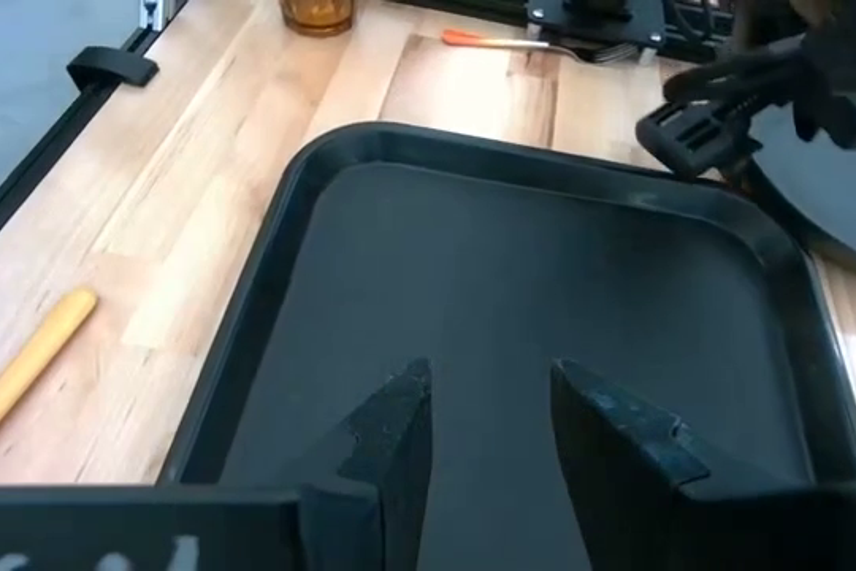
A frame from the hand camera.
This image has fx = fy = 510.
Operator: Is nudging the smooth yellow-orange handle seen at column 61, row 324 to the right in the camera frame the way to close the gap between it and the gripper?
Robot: Yes.
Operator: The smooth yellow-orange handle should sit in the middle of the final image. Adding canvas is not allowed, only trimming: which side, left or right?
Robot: Right.
